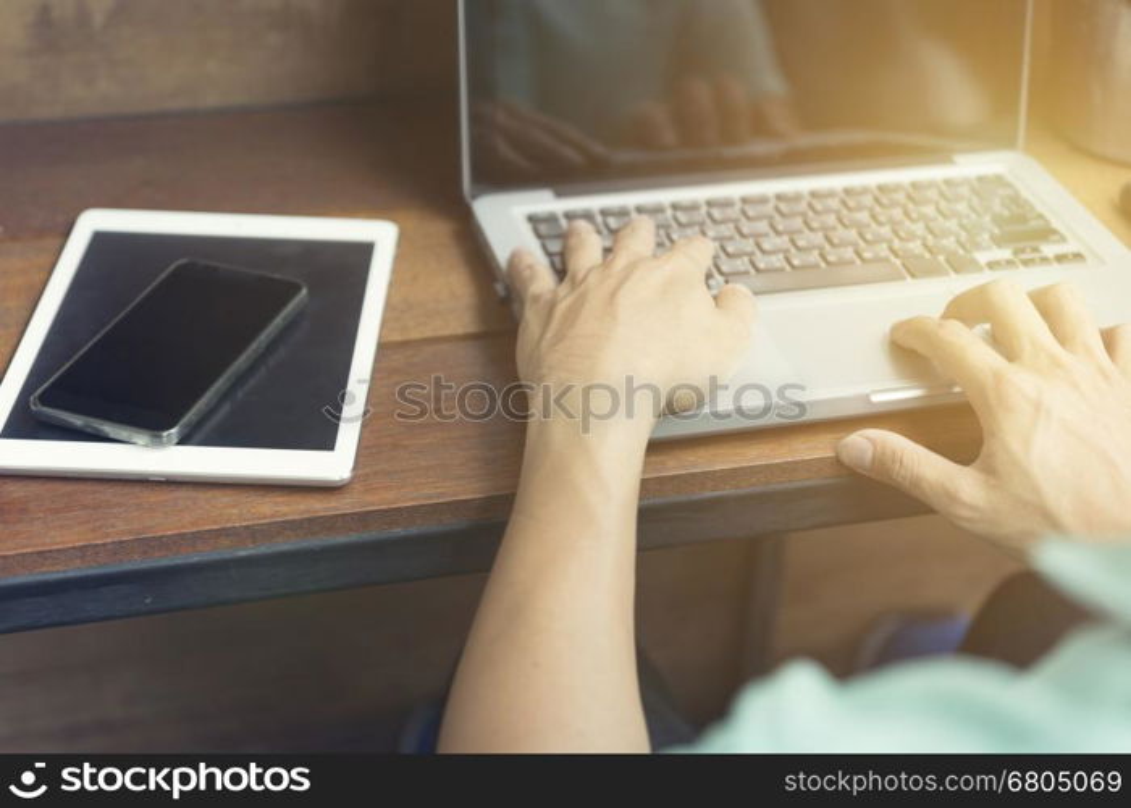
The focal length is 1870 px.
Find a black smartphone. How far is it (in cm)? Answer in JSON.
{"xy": [170, 353], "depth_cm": 86.7}
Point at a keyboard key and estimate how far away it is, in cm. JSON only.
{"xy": [823, 278], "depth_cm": 92.5}
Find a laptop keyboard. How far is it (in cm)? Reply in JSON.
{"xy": [844, 233], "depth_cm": 96.3}
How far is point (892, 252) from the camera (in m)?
0.947
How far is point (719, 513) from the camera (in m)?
0.850
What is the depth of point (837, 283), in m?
0.923
